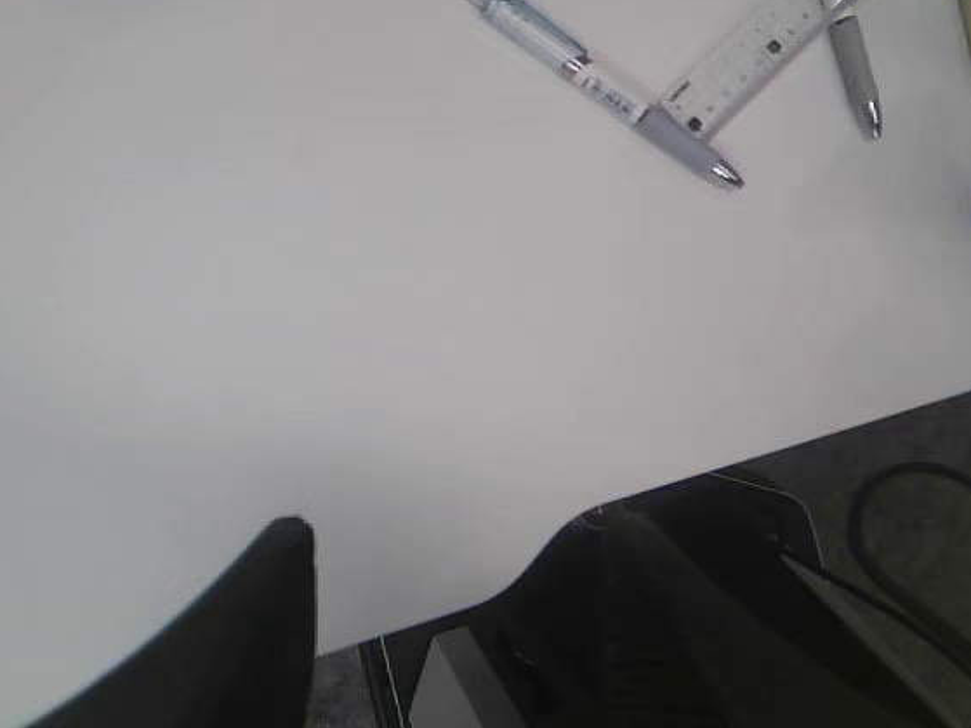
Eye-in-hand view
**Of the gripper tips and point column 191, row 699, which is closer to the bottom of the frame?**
Point column 191, row 699 is nearer the bottom of the frame than the gripper tips.

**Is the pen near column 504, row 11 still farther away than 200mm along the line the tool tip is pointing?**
Yep.

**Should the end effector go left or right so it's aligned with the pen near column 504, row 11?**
That's right.

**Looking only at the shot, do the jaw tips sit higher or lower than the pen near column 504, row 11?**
The jaw tips are lower in the shot.

